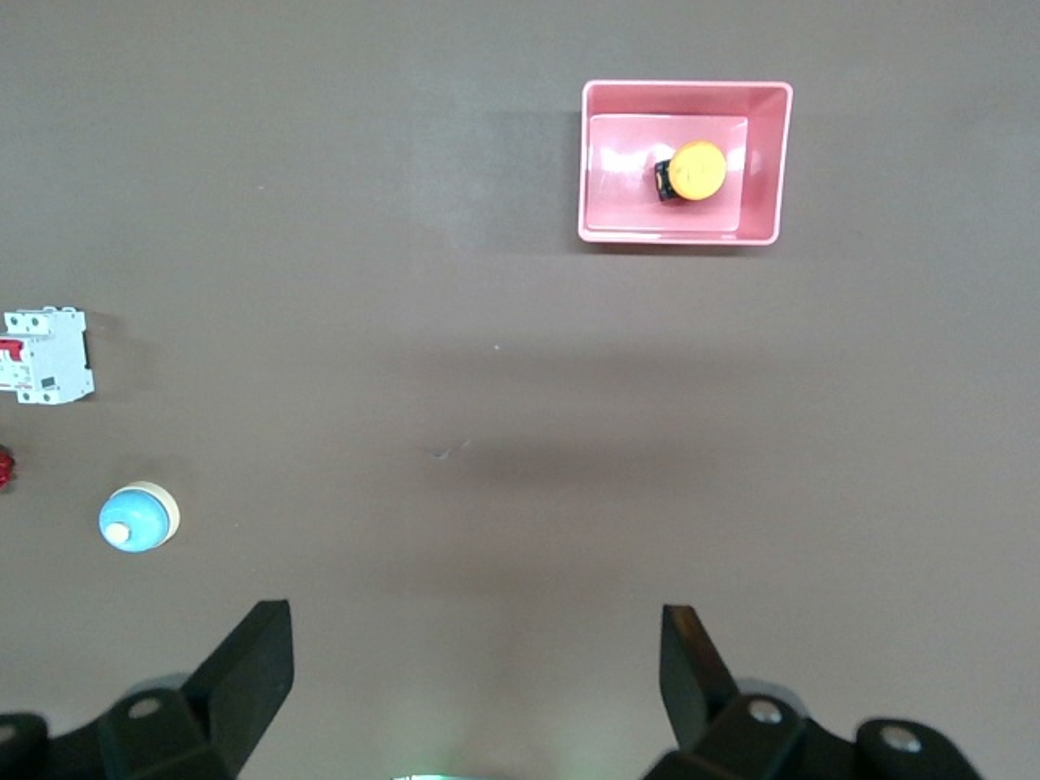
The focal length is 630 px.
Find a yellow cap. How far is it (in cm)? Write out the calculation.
Position in the image: (699, 163)
Edge pixels: (668, 169), (725, 169)
Apparent size = 725 − 668 = 57 px
Real size ≈ 3.9 cm
Distance = focal length × real size ÷ apparent size = 630 × 3.9 ÷ 57 = 43.1 cm
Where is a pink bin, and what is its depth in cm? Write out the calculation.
Position in the image: (637, 122)
Edge pixels: (582, 159), (783, 164)
Apparent size = √((783 − 582)² + (164 − 159)²) = 201 px
Real size ≈ 15.2 cm
Distance = focal length × real size ÷ apparent size = 630 × 15.2 ÷ 201 = 47.6 cm
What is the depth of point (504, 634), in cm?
61.1
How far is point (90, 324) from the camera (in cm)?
55.2
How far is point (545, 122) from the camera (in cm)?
50.2
